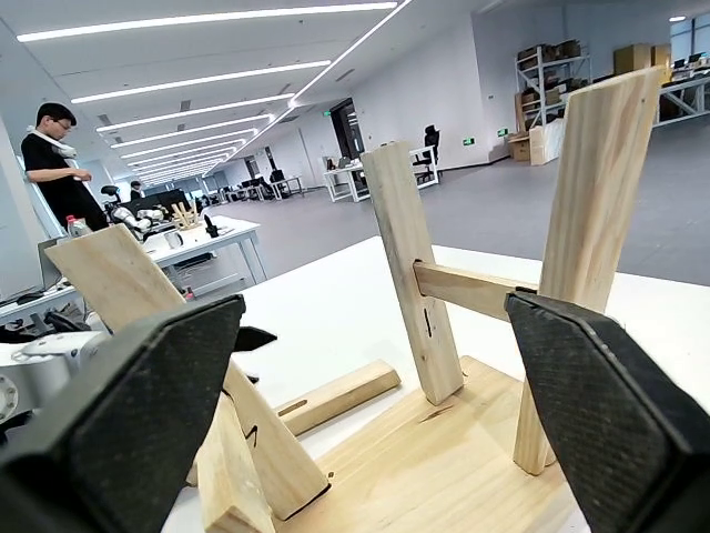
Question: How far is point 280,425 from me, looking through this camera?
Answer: Around 0.227 meters

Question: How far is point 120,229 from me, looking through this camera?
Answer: Around 0.205 meters

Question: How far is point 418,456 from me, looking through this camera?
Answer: Around 0.244 meters

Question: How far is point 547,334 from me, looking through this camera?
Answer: Around 0.079 meters

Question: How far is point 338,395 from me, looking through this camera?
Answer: Around 0.345 meters

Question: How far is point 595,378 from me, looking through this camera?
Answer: Around 0.063 meters

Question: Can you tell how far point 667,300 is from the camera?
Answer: Around 0.367 meters

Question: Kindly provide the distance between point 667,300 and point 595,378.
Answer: Around 0.416 meters

